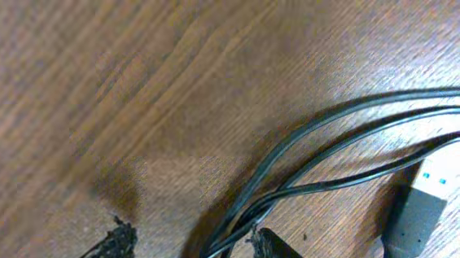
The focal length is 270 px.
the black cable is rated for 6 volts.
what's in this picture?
a close-up of a brown wooden surface with some dark cable strands curving across it, a connector with a metal end at the right, and dark gripper tips at the bottom edge.

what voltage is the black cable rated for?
6 volts

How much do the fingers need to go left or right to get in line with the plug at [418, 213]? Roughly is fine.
9cm right.

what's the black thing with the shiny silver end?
a usb connector

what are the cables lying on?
a brown wooden surface

